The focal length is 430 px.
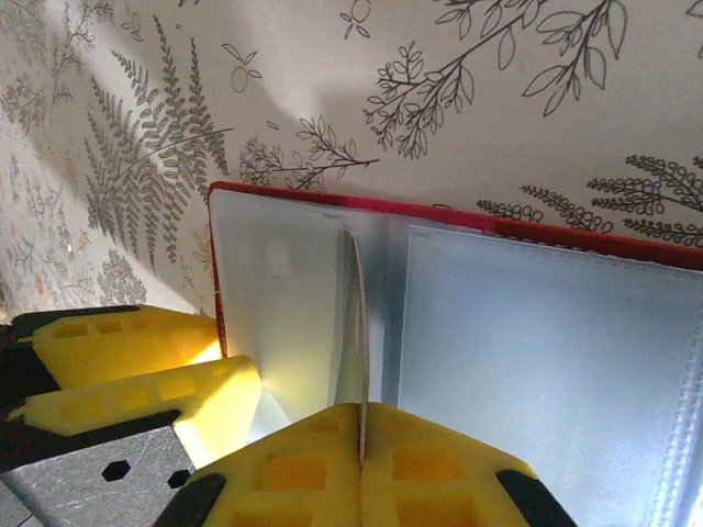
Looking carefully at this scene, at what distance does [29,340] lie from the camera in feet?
0.445

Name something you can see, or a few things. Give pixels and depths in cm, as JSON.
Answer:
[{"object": "card", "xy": [357, 318], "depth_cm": 11.2}]

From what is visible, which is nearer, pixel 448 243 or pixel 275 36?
pixel 448 243

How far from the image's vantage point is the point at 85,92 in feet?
0.723

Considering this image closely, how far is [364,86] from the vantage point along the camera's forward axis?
10.7 cm

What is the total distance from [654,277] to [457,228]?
0.123 feet

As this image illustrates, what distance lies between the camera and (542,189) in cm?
8.5

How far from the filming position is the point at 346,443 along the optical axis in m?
0.073

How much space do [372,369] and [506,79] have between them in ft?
0.255

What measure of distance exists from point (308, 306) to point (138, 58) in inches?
5.25

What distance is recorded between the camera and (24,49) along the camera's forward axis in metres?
0.268

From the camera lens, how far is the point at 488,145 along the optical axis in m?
0.090

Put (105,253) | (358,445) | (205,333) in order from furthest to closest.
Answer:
(105,253) → (205,333) → (358,445)

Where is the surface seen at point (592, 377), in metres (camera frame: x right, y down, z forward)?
(0.045, 0.021, 0.080)

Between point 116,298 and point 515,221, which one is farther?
point 116,298

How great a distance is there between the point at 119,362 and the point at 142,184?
0.089m

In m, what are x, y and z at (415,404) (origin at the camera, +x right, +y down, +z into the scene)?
(0.016, 0.037, 0.112)

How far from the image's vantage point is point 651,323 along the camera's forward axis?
0.072 metres
